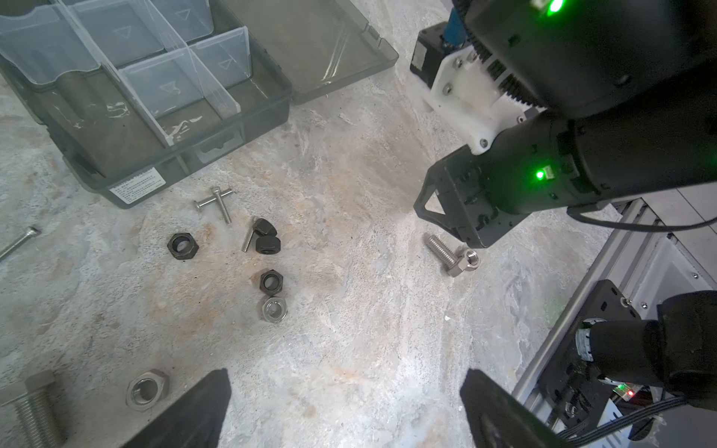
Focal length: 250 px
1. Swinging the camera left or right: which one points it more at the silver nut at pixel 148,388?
Left
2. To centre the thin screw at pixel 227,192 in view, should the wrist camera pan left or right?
Left
